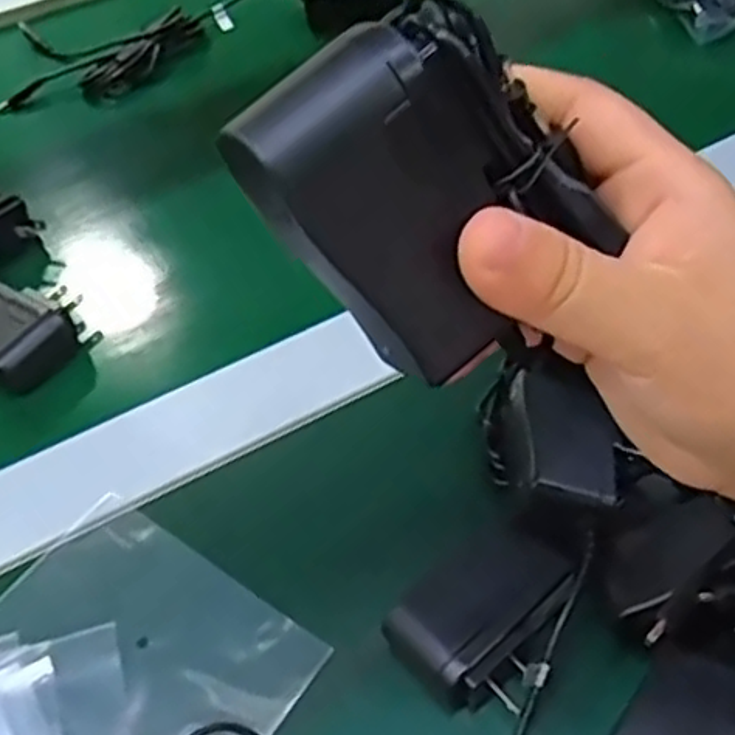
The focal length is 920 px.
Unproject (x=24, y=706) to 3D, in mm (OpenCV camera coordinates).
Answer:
(-133, 132, 378)

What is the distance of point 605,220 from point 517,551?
19.4 centimetres

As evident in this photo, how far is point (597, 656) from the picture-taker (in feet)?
1.174

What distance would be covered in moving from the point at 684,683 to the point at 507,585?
0.075 m

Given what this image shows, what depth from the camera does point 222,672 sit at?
0.377 m

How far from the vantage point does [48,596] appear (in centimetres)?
40.6

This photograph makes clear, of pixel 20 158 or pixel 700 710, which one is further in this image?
pixel 20 158

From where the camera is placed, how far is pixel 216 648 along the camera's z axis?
38.4cm

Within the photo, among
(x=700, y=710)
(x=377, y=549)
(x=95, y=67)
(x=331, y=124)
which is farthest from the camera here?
(x=95, y=67)

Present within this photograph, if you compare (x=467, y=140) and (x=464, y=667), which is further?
(x=464, y=667)

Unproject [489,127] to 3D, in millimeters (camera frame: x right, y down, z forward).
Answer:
(27, -52, 199)

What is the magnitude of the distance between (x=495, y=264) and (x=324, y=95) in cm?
4.9

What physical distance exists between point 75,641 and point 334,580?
0.131 m

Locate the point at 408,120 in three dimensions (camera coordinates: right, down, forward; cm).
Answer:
(0.9, -5.0, 18.6)

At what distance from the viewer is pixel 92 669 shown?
1.264ft

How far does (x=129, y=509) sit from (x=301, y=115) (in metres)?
0.282

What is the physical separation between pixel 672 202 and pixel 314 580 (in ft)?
1.062

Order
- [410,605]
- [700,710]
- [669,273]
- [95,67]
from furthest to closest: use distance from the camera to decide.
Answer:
[95,67] → [410,605] → [700,710] → [669,273]

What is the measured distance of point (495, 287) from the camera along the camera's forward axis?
0.642ft

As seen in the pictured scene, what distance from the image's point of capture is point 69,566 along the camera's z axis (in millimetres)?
412

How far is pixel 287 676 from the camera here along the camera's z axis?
0.373m

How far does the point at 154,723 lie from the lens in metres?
0.370

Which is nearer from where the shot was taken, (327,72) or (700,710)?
(327,72)
